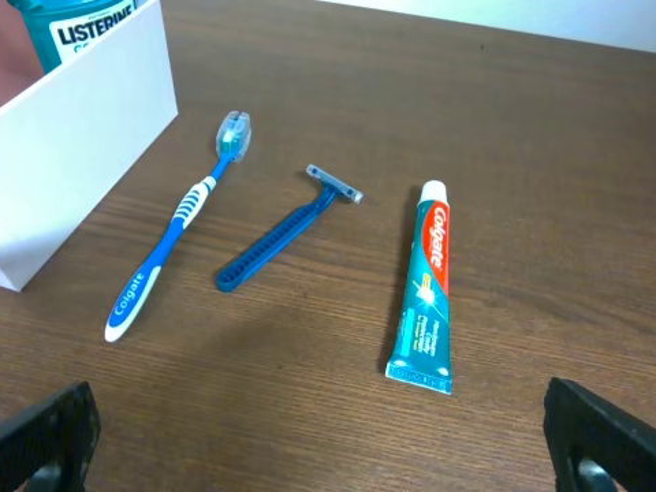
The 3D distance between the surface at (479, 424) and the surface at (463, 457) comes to 1.9cm.
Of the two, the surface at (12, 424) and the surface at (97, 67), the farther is the surface at (97, 67).
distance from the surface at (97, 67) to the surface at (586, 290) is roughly 33.0cm
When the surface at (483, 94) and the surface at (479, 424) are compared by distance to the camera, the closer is the surface at (479, 424).
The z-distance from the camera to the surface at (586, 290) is 29.0cm.
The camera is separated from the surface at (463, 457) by 21.3cm.
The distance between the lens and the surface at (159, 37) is 30.5cm.
